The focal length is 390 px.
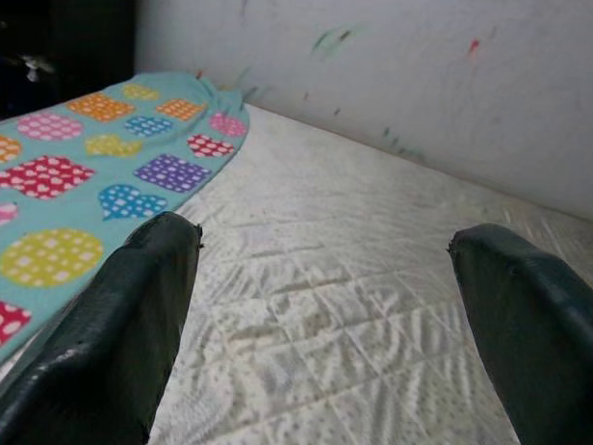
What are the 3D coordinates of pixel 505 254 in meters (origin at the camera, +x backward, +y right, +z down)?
(-0.080, 0.043, 0.007)

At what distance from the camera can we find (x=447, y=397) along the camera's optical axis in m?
0.57

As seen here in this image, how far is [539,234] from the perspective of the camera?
3.611 ft

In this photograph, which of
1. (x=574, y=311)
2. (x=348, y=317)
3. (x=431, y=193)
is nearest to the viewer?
(x=574, y=311)

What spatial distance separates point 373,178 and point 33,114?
34.97 inches

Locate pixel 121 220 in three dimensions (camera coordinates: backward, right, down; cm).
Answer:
(-70.3, -31.7, -0.4)

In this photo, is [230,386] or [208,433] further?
[230,386]

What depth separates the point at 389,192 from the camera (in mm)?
1087

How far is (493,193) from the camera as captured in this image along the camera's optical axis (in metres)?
1.27

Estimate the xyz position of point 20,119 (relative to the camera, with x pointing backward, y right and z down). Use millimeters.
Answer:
(-883, -632, -235)

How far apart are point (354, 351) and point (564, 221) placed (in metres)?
1.00

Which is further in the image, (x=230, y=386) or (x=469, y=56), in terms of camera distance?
(x=469, y=56)

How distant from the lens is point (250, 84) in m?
1.38

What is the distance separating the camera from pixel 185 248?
0.276 ft

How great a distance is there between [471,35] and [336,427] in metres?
1.15

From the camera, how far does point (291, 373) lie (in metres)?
0.54

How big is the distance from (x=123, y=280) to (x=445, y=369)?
64.3 cm

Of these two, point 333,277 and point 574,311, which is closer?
point 574,311

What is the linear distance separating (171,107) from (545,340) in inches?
47.51

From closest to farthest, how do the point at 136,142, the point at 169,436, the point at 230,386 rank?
the point at 169,436 < the point at 230,386 < the point at 136,142

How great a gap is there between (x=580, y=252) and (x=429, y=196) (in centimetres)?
42.6

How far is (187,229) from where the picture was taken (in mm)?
87

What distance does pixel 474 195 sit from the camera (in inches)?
47.98
